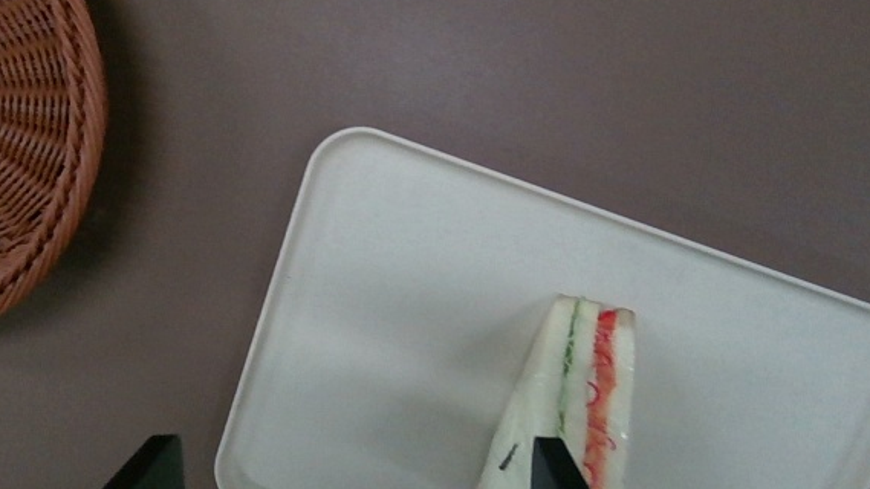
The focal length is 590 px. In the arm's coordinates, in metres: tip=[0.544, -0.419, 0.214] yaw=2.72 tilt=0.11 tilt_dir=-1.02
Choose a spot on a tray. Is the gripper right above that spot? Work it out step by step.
Tray: pixel (424, 262)
Going straight down, the gripper lands at: (416, 303)
Gap right in the image ≈ 0.005 m
Gap up in the image ≈ 0.026 m
Image right, in the arm's axes = (cos(yaw), sin(yaw)) = (cos(2.72), sin(2.72)) = (-0.912, 0.409)
Image up, in the arm's axes = (-sin(yaw), cos(yaw)) = (-0.409, -0.912)
Move = gap right × image right + gap up × image up = 0.005 × (-0.912, 0.409) + 0.026 × (-0.409, -0.912) = (-0.015, -0.022) m
Goal = tip + move = (0.544, -0.419) + (-0.015, -0.022) = (0.529, -0.441) m
Distance to move = √((-0.015)² + (-0.022)²) = 0.027 m
Lined up (within 0.02 m)? 0.027 ≥ 0.02, so no
